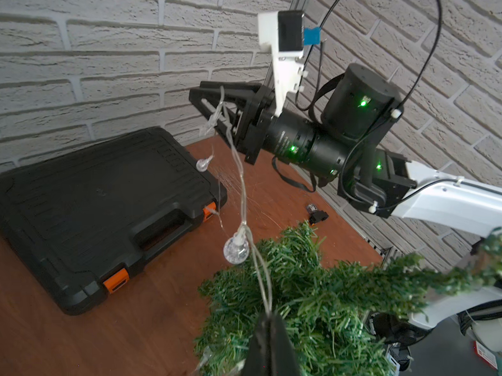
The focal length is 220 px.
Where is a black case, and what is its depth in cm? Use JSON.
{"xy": [81, 211], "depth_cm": 40.5}
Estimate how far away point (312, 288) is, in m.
0.203
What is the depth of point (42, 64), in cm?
36.0
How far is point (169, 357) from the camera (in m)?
0.396
